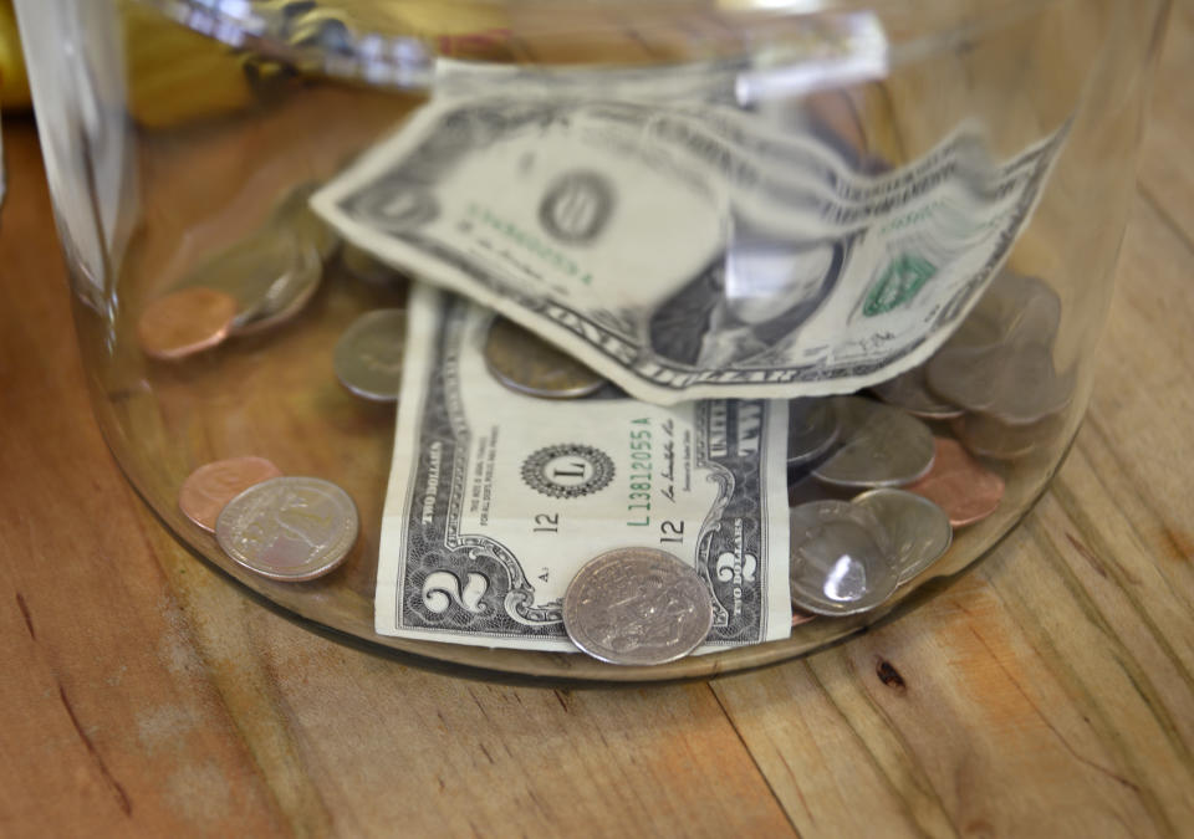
What distance separates the silver coin near (1001, 380) from the spot at (226, 566)? Give it in cm. No need to be exact. Spell it out. Thirteen centimetres
Is the pile of coin near (243, 284) at less than 10 centimetres from the camera? (Y/N) N
Order the spot at (220, 562) and the folded dollar bill near (692, 239) by distance to the camera: which is closest? The spot at (220, 562)
What depth would a depth sensor at the camera report for the coin leaning against glass near (263, 277)? Give it in cm. No need to be exact. Spell it out. Thirty-three centimetres
Calculate the distance from the pile of coin near (243, 284) to the folded dollar bill near (692, 239). Give it in cm. No need to be exact. Spell it out. Eight centimetres
Camera distance of the silver coin near (1001, 380)? Give it in cm. No need to be exact. Spell it out. Thirty centimetres
How far does the camera sit from the spot at (602, 404)? Give it in cm. No need to be exact. Spell it out. Thirty-one centimetres
